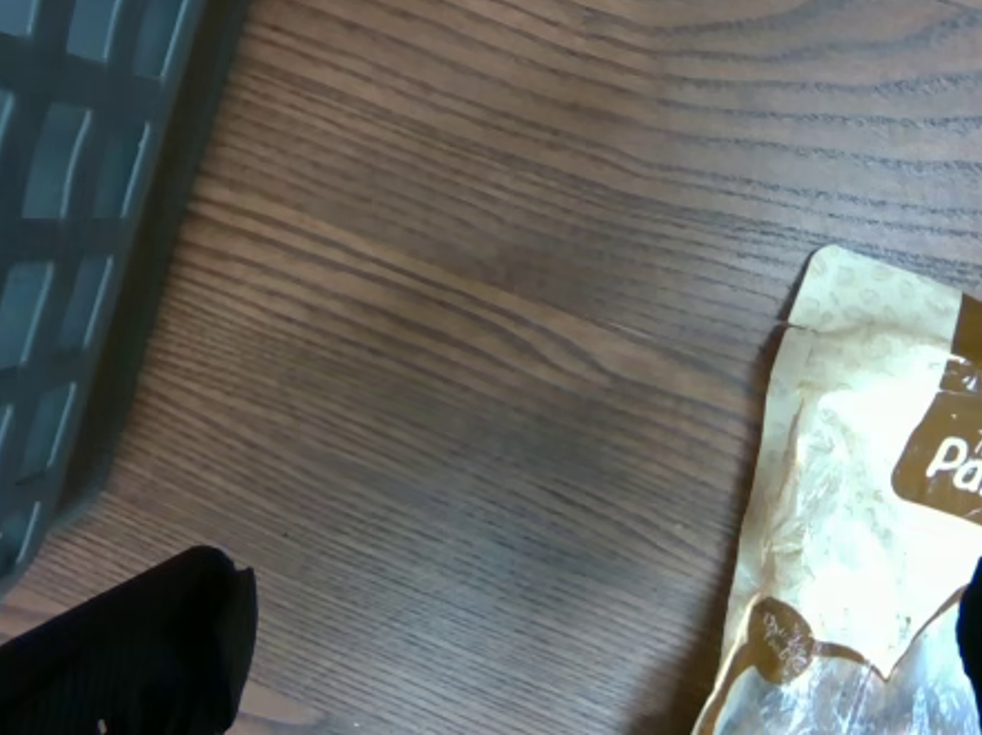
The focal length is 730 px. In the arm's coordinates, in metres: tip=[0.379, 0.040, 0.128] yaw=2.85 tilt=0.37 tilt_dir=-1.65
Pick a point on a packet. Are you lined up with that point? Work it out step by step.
Packet: at (974, 435)
Where the gripper would land: (619, 403)
Gap right in the image ≈ 0.099 m
Gap up in the image ≈ -0.003 m
Image right, in the arm's axes = (cos(yaw), sin(yaw)) = (cos(2.85), sin(2.85)) = (-0.958, 0.287)
Image up, in the arm's axes = (-sin(yaw), cos(yaw)) = (-0.287, -0.958)
Move = gap right × image right + gap up × image up = 0.099 × (-0.958, 0.287) + (-0.003) × (-0.287, -0.958) = (-0.094, 0.031) m
Target = tip + move = (0.379, 0.040) + (-0.094, 0.031) = (0.285, 0.071) m
Length of the move = √((-0.094)² + 0.031²) = 0.099 m
Lined up (within 0.02 m)? 0.099 ≥ 0.02, so no
